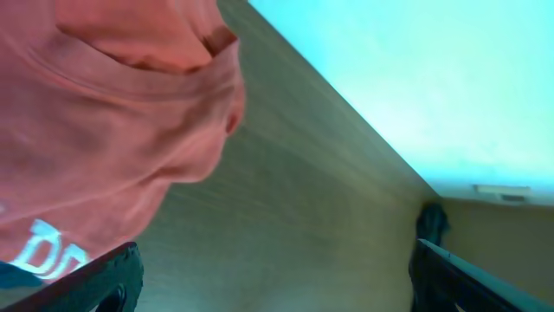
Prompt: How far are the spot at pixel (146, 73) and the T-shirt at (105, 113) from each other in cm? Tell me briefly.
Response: Around 3.6 cm, point to point.

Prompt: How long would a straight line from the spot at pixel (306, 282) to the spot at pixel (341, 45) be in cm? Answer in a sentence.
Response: The distance is about 35.6 cm.

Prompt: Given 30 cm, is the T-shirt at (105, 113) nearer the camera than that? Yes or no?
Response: Yes

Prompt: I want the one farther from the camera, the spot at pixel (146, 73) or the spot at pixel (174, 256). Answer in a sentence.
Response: The spot at pixel (174, 256) is the farther one.

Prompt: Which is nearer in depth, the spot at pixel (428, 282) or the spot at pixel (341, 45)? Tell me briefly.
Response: Closer: the spot at pixel (428, 282)

